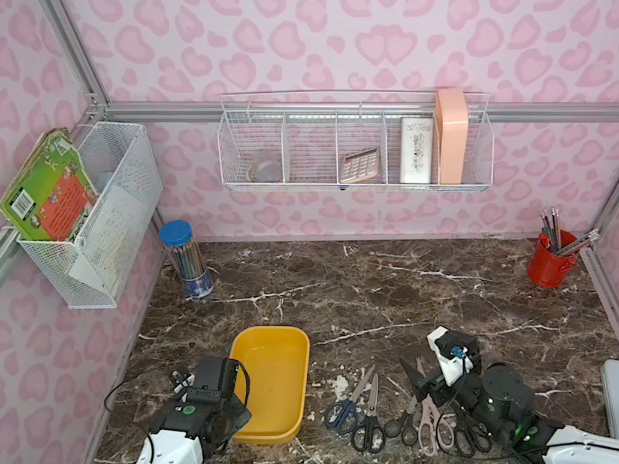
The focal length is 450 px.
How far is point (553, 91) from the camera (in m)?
0.962
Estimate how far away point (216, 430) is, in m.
0.607
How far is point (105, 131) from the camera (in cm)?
92.1
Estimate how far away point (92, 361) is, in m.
0.957
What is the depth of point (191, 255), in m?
1.013
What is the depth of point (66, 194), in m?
0.769
